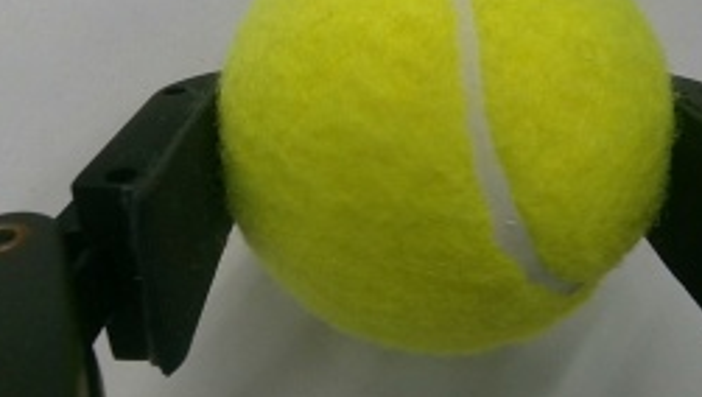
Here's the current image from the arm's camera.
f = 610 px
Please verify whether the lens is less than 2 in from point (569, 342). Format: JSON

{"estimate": false}

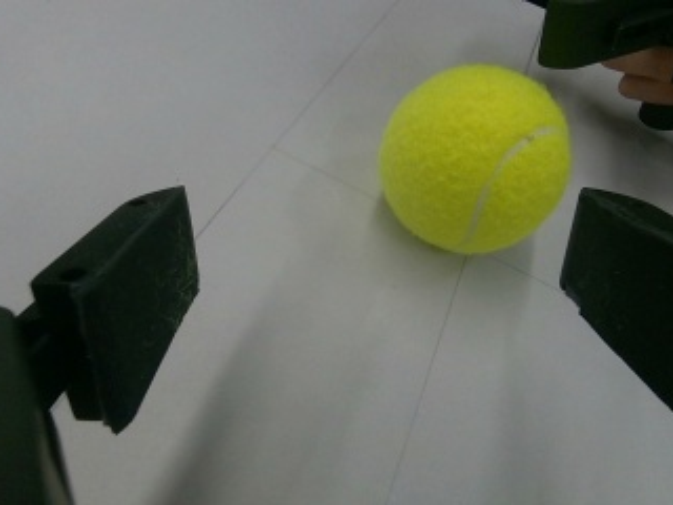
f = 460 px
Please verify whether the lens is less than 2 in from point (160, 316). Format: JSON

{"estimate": false}

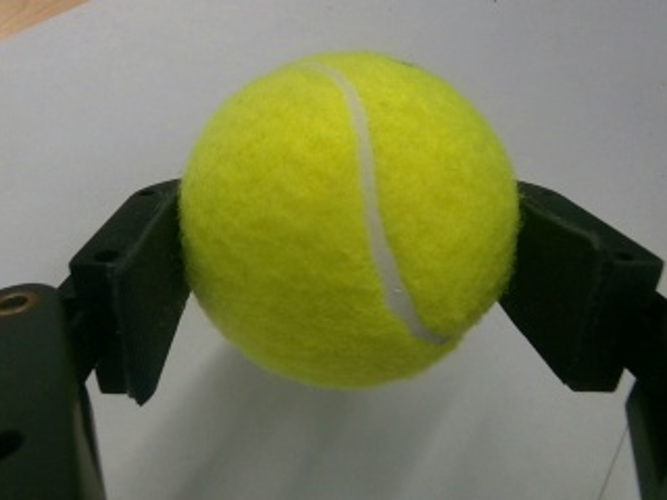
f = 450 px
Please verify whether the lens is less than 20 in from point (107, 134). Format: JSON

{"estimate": true}

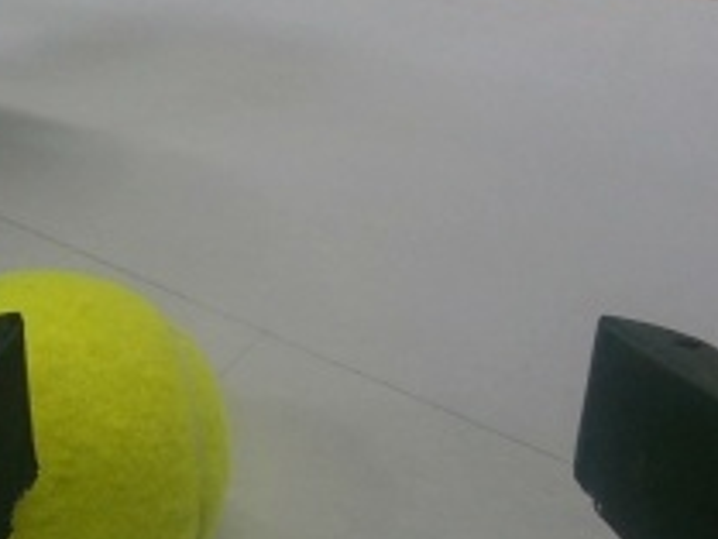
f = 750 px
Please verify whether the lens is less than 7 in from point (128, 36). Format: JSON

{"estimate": false}

